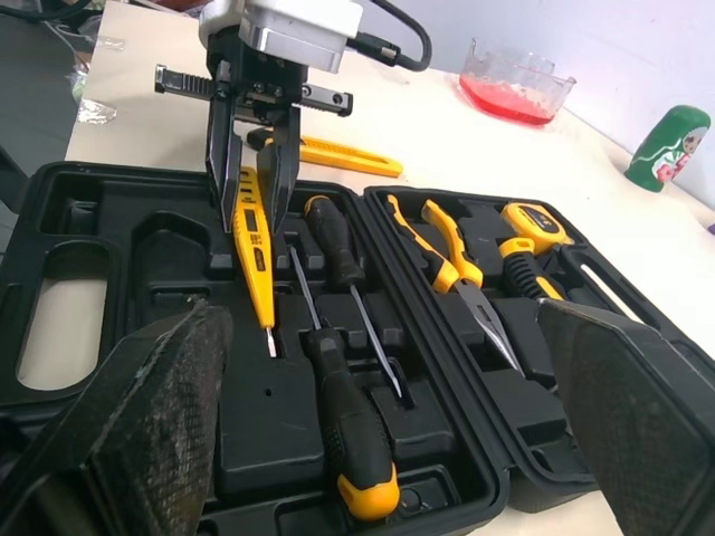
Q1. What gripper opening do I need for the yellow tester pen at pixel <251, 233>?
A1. 15 mm

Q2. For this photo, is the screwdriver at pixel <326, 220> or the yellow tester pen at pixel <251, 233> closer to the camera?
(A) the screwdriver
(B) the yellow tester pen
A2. (B) the yellow tester pen

